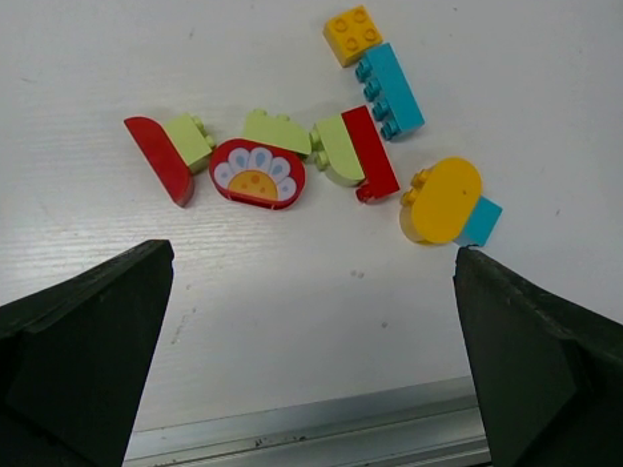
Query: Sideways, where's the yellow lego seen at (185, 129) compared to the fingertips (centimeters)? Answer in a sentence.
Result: Centering the tool tip on the yellow lego seen at (185, 129) calls for a sideways translation of 9.0 centimeters left.
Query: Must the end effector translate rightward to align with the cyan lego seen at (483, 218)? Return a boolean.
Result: True
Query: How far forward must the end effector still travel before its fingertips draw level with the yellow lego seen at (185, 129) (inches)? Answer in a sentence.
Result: The remaining forward travel before the fingers are even with the yellow lego seen at (185, 129) is 6.6 inches.
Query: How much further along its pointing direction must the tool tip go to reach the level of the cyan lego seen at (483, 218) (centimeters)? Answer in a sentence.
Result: The cyan lego seen at (483, 218) lies ahead of the gripper tips, along the gripper axis, by 13.7 centimeters.
